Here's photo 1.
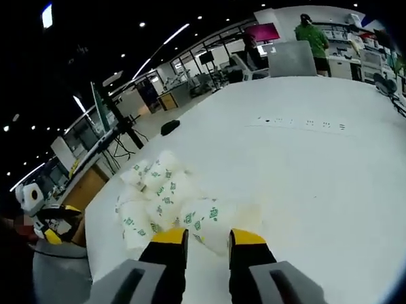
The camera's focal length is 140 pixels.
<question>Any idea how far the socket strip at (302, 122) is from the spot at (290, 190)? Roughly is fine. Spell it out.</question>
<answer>twenty centimetres</answer>
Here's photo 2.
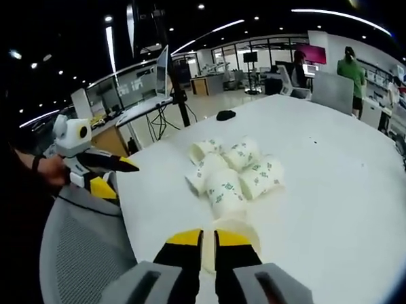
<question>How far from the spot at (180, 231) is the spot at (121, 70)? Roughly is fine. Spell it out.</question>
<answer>six hundred forty-two centimetres</answer>
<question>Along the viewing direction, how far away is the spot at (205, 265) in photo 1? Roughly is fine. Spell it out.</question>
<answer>fourteen centimetres</answer>
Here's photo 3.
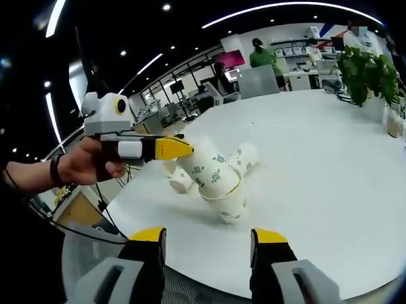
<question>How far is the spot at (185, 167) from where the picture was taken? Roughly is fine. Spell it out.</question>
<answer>twenty-one centimetres</answer>
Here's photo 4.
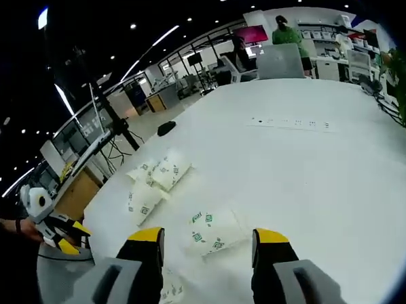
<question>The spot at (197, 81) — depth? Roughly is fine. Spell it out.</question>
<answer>four hundred seventy-nine centimetres</answer>
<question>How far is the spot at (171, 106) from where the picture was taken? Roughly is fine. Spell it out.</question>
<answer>four hundred sixty-eight centimetres</answer>
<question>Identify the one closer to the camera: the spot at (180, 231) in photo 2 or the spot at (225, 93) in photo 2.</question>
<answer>the spot at (180, 231) in photo 2</answer>
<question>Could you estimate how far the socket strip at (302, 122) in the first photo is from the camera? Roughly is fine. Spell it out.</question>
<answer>twenty-eight centimetres</answer>
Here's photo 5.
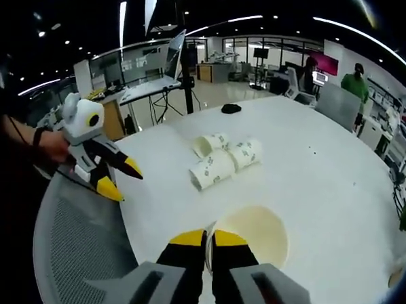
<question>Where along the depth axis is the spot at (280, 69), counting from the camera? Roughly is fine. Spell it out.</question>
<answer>three hundred twenty centimetres</answer>
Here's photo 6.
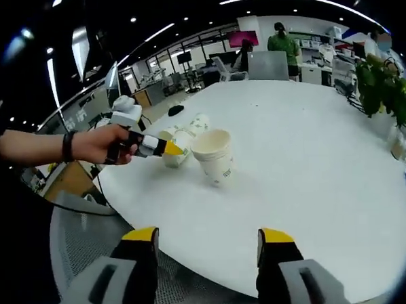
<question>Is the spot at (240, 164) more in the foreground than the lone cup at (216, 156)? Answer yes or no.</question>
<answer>no</answer>
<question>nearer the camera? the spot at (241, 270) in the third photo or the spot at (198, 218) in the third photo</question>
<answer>the spot at (241, 270) in the third photo</answer>
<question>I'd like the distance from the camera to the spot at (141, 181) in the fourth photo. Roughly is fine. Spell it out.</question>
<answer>twenty-seven centimetres</answer>
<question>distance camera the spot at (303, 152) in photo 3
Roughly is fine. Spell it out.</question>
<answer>thirty-one centimetres</answer>
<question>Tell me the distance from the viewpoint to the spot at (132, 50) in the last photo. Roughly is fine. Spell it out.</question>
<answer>three hundred seventy-two centimetres</answer>
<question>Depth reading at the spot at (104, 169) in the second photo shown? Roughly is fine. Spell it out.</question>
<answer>twenty-five centimetres</answer>
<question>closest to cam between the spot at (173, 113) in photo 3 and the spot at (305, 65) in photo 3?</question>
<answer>the spot at (305, 65) in photo 3</answer>
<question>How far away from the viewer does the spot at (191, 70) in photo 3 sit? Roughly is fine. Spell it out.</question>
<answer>four hundred fifty-seven centimetres</answer>
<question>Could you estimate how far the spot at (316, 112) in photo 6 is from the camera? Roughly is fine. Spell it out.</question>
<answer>forty-two centimetres</answer>
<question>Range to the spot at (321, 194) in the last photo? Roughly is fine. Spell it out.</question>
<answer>nineteen centimetres</answer>
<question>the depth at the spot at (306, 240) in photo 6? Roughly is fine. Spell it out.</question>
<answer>fifteen centimetres</answer>
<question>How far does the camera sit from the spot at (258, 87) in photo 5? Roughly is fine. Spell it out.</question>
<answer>three hundred eighty-two centimetres</answer>
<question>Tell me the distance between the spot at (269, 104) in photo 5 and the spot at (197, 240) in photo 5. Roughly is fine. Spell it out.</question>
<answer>eighty-six centimetres</answer>
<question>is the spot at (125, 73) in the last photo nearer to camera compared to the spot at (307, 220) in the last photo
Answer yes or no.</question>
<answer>no</answer>
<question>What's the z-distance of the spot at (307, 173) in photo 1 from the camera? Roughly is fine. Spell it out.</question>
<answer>eighteen centimetres</answer>
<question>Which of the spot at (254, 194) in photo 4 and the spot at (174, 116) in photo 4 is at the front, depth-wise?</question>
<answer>the spot at (254, 194) in photo 4</answer>
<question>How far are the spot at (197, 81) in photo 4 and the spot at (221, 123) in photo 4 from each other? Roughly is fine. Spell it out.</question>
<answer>five hundred centimetres</answer>
